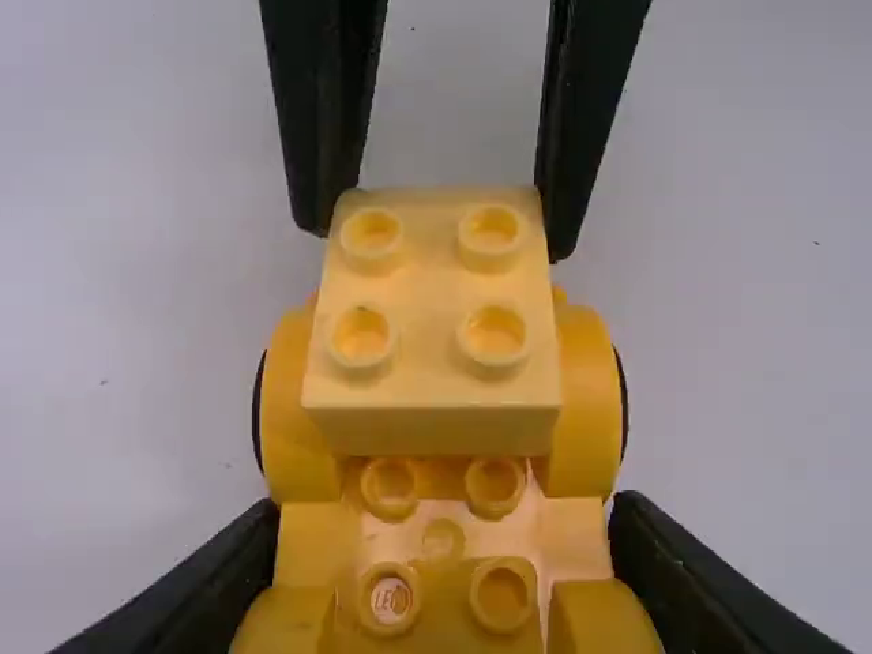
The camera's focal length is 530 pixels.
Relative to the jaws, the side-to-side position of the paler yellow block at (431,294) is 3 mm to the left.
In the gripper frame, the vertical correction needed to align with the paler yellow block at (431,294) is 42 mm up.
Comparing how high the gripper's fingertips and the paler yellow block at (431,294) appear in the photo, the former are lower.
